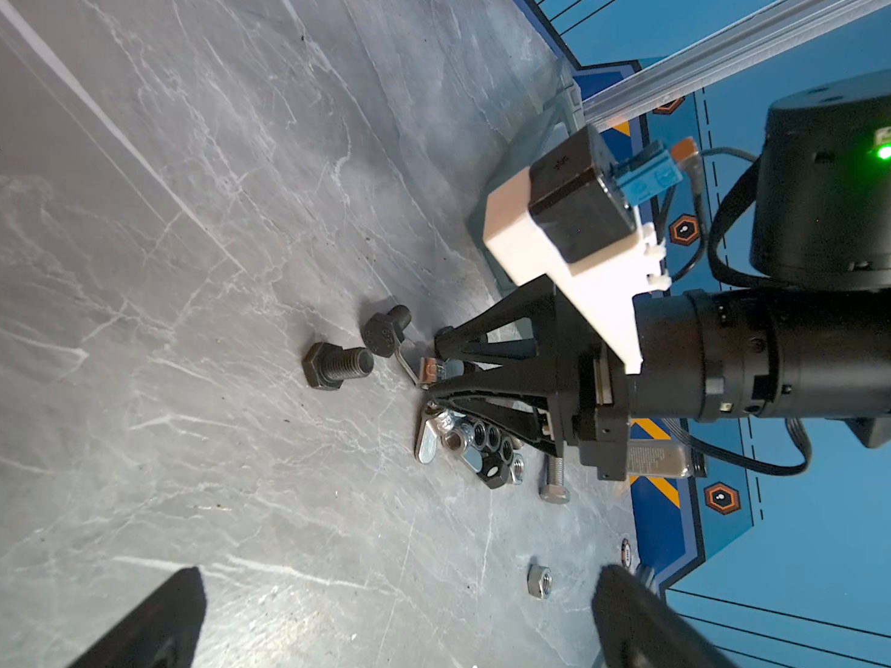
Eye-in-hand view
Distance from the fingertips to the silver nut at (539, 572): 13in.
